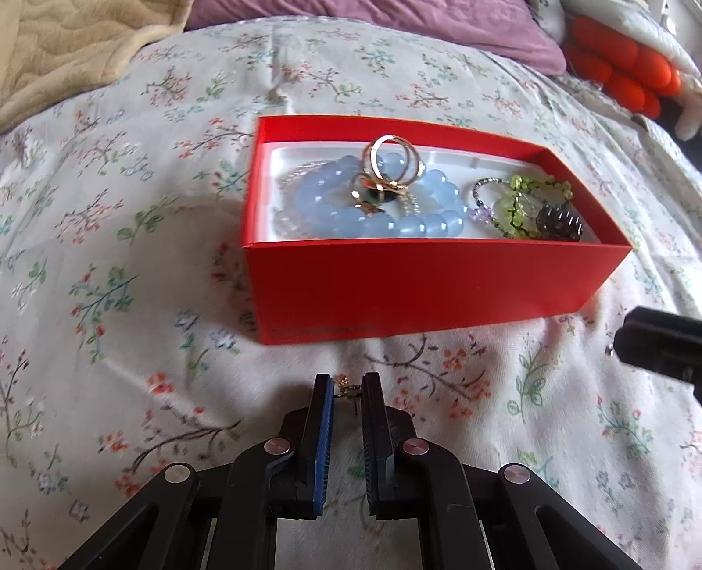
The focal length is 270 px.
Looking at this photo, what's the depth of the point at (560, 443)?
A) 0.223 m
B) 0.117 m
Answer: B) 0.117 m
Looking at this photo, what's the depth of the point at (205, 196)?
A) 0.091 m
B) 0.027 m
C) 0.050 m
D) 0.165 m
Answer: D) 0.165 m
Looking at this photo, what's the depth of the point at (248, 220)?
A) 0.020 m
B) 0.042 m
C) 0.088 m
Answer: C) 0.088 m
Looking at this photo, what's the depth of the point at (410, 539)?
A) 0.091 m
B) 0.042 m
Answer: A) 0.091 m
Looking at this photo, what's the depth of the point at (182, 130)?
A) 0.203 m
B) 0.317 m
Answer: A) 0.203 m
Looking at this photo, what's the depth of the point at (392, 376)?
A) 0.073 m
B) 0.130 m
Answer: B) 0.130 m
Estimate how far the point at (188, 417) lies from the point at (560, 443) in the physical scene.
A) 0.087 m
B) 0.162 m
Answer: B) 0.162 m
